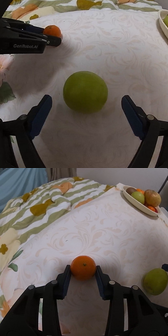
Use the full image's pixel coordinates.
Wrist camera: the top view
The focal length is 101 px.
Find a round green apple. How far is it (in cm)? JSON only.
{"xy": [85, 92], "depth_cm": 9.5}
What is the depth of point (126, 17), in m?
0.224
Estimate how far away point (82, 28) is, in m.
0.210
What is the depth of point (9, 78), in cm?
16.4
